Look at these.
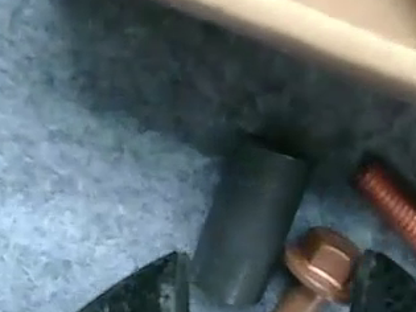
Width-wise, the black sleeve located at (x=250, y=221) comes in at 1.7 centimetres.
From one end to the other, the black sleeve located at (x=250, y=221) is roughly 3.9 centimetres.
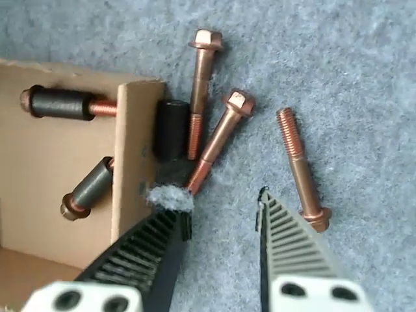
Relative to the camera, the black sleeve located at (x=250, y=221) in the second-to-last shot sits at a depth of 12.4 centimetres.
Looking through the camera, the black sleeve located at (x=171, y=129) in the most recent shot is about 17.1 centimetres away.
